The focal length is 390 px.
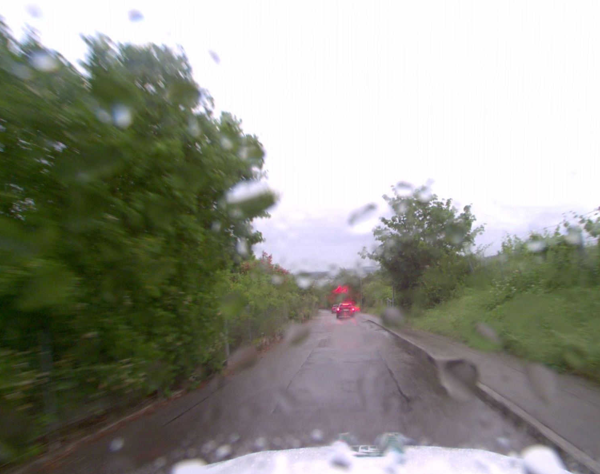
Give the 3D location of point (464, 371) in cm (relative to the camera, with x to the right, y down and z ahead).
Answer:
(305, 243, 654)

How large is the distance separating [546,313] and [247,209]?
6.82m

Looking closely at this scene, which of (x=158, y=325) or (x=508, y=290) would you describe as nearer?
(x=158, y=325)

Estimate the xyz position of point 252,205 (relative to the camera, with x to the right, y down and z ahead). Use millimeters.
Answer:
(-805, -543, 7638)

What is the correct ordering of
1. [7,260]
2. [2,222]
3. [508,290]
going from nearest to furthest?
[7,260] → [2,222] → [508,290]

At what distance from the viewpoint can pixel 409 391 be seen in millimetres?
5871

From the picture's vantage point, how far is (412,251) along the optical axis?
2319cm

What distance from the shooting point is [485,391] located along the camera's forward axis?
17.2 feet

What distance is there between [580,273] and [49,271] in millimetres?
10992

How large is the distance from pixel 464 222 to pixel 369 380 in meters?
18.0

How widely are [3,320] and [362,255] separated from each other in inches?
781

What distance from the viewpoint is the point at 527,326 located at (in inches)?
312

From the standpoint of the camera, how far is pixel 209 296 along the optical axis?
23.3ft

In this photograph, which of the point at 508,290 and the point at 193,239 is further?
the point at 508,290

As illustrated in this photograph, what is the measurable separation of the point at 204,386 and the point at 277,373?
5.25 ft

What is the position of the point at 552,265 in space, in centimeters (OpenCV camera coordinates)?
(718, 72, 1004)

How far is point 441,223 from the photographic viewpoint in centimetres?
2301

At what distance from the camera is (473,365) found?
6.92 metres

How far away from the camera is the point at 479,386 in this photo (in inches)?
214

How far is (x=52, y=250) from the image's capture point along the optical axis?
4164 mm

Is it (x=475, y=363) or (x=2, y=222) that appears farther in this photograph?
(x=475, y=363)

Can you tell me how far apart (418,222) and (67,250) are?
18205 millimetres

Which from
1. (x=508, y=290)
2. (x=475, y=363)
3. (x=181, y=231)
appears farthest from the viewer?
(x=508, y=290)
